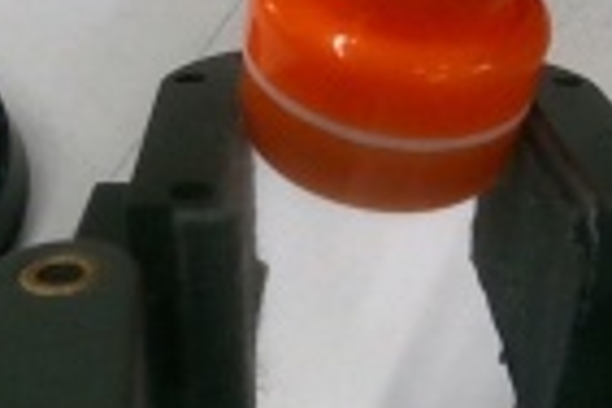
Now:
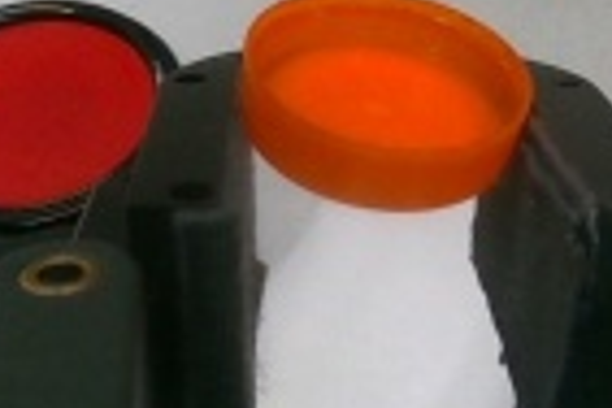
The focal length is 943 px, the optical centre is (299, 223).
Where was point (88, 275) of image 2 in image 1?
on the gripper
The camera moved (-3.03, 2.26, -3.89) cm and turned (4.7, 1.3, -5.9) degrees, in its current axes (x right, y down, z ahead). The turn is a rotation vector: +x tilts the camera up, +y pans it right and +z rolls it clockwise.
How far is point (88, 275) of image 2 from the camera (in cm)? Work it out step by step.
In image 1: it moves with the camera, so can't triangulate
Estimated depth ~ 7.8 cm
